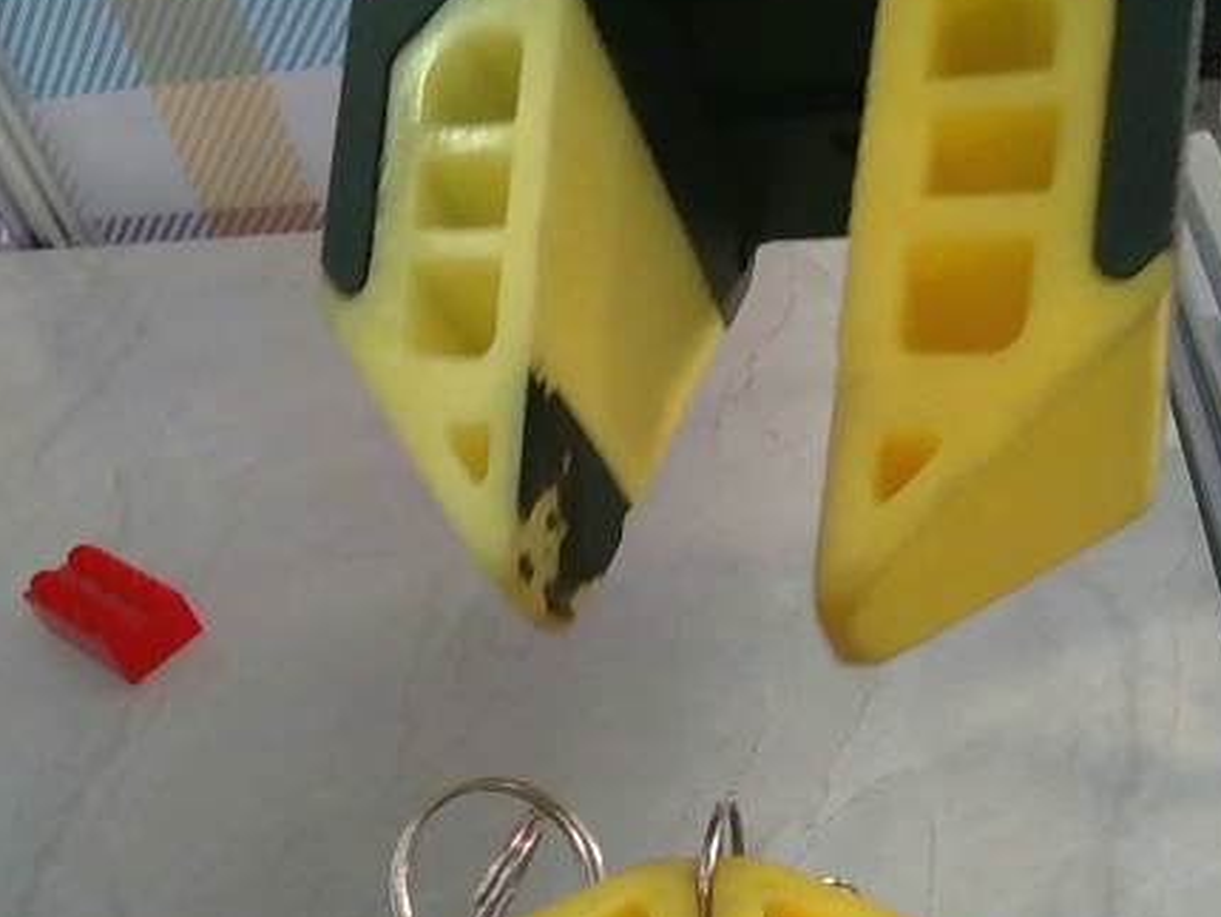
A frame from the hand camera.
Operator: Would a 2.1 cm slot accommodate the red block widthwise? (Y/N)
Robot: N
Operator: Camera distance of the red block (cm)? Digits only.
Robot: 40.4
